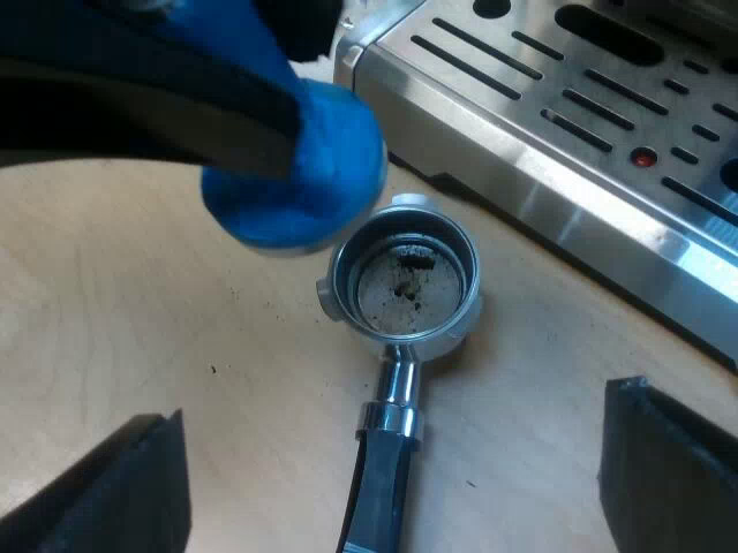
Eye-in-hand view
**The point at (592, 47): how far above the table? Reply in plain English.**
Its height is 56 mm.

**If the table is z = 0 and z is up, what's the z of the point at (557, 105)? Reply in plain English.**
Its height is 56 mm.

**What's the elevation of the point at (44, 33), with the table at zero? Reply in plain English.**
It's 217 mm up.

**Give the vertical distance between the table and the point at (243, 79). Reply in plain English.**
It's 199 mm up.

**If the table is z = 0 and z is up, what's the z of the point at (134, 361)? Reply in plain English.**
It's 0 mm up.

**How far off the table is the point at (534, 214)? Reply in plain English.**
It's 33 mm up.

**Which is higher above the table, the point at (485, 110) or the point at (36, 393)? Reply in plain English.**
It's the point at (485, 110).

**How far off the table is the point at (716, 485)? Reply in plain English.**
It's 214 mm up.

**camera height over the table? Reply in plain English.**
The camera is at 295 mm.

